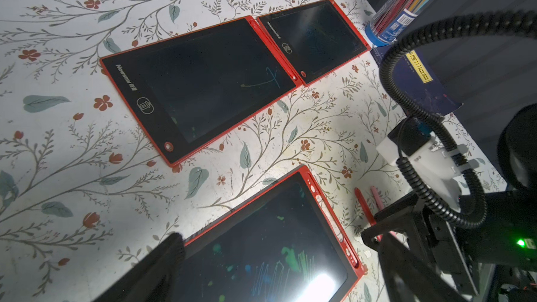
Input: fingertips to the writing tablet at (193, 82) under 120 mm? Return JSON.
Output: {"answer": false}
